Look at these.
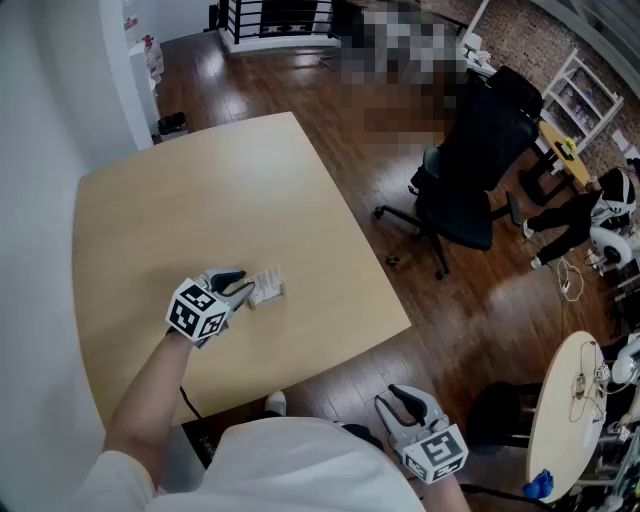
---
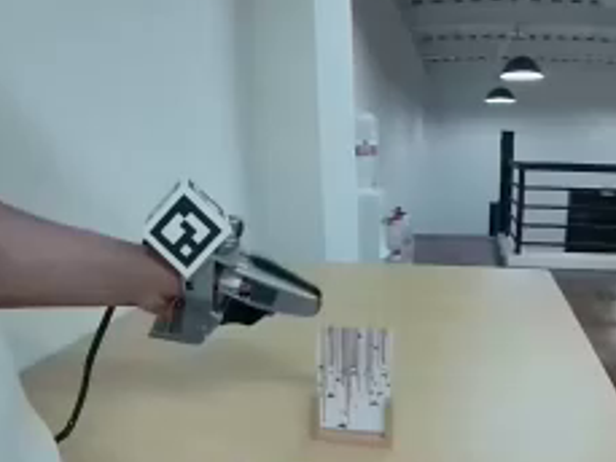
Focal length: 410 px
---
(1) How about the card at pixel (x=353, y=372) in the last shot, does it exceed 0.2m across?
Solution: No.
